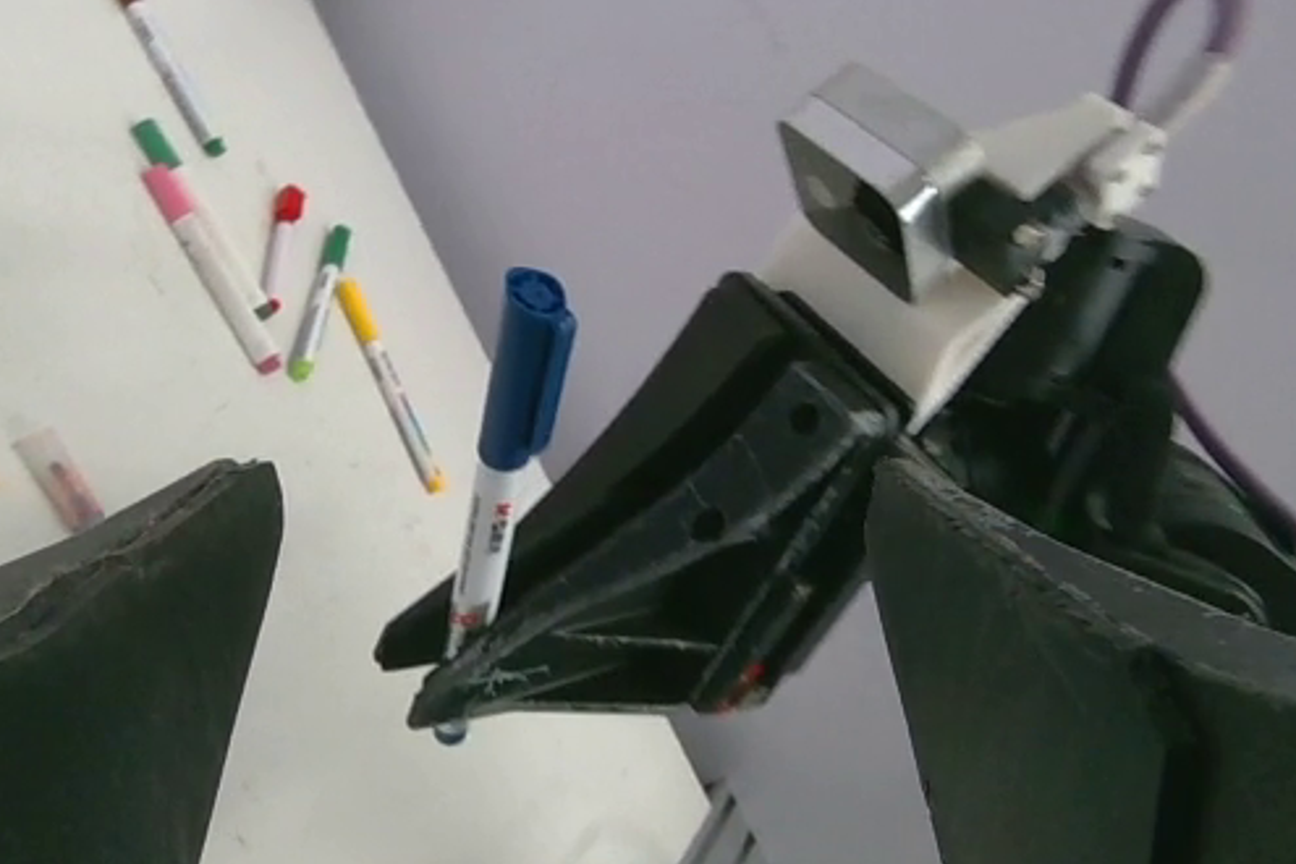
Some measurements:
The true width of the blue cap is 0.013 m.
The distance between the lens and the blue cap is 0.179 m.
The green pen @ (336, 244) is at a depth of 0.641 m.
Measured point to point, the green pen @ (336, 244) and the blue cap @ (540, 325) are 0.487 m apart.
